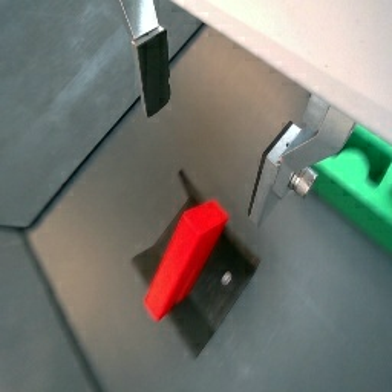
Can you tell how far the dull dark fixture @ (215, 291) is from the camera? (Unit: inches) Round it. 12 in
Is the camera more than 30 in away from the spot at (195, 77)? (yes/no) No
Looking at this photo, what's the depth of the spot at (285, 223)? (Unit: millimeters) 323 mm
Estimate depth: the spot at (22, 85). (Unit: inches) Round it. 14 in
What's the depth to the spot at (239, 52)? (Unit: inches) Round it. 16 in
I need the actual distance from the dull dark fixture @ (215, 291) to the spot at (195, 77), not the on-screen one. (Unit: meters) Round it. 0.27 m
